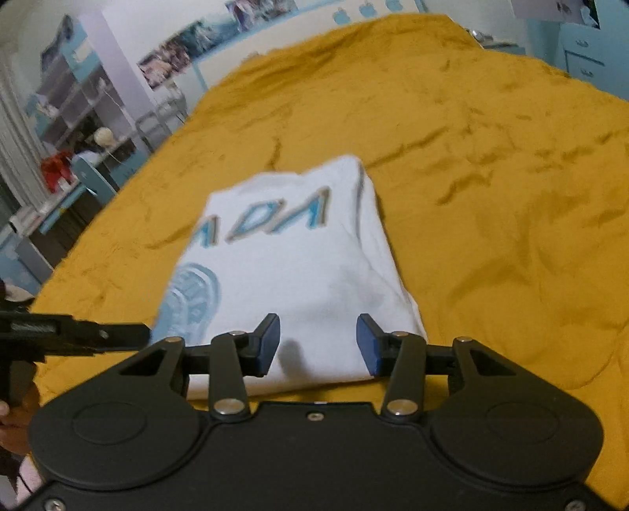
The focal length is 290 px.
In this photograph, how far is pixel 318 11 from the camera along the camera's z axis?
4.242ft

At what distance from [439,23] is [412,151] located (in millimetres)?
1361

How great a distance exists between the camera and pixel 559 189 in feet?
0.607

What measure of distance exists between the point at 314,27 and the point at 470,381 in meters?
1.926

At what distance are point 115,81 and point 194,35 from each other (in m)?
0.668

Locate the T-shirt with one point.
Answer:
(307, 267)

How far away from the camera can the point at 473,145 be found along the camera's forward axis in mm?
283

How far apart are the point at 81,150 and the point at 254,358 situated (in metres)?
2.726

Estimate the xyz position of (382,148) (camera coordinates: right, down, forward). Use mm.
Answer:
(83, -139, 353)

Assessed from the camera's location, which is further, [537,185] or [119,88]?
[119,88]

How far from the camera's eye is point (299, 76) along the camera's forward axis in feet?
3.925

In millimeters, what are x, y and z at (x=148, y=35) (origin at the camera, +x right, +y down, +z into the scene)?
(-1207, -1567, 1349)

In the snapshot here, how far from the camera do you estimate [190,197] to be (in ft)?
1.661

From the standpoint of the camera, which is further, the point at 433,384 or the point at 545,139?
the point at 545,139

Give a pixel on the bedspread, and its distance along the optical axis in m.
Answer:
(503, 189), 0.218 m

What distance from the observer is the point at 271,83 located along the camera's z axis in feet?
4.016

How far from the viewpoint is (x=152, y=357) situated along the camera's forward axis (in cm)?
7.6

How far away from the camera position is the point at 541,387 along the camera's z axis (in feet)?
0.172

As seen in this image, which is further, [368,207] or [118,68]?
[118,68]
